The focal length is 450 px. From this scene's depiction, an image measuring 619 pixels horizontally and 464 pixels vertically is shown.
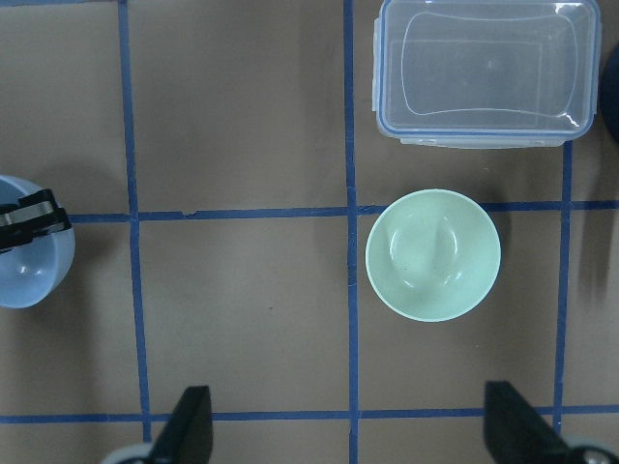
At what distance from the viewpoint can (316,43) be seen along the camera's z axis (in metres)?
0.48

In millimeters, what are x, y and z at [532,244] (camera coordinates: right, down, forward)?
(246, 13, 502)

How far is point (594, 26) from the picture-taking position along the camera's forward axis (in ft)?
1.35

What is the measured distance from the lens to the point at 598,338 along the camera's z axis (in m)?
0.51

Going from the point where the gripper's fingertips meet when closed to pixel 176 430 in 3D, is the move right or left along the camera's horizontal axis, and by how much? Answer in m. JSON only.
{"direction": "left", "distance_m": 0.047}

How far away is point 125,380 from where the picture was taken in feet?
1.73

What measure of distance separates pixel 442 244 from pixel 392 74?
0.620ft

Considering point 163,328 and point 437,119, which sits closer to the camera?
point 437,119

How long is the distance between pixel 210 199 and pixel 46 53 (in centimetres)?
23.8

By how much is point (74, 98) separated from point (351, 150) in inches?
12.18

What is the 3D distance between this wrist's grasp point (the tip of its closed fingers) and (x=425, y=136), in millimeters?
312

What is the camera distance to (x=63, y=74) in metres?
0.49

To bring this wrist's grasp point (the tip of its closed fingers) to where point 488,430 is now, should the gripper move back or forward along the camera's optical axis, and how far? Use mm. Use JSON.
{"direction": "back", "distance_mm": 18}

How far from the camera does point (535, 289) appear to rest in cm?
50.7

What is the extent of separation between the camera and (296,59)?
0.48 metres

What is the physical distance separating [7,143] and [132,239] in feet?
0.57

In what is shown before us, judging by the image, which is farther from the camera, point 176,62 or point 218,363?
point 218,363

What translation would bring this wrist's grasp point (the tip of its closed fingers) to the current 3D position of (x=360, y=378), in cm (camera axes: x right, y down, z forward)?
(4.5, 11.2, 36.1)

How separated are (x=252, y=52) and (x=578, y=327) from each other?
476mm

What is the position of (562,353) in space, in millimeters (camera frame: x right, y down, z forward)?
(287, 139, 514)

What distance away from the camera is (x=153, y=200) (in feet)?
1.65

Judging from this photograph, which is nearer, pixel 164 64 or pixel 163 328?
pixel 164 64

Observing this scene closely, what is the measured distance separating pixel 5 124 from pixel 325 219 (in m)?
0.37

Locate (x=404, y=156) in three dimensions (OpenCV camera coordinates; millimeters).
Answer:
(102, -83, 494)

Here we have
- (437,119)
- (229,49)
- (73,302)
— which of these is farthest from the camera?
(73,302)

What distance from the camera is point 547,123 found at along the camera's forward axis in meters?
0.44

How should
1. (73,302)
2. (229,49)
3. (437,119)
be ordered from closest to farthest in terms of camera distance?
(437,119), (229,49), (73,302)
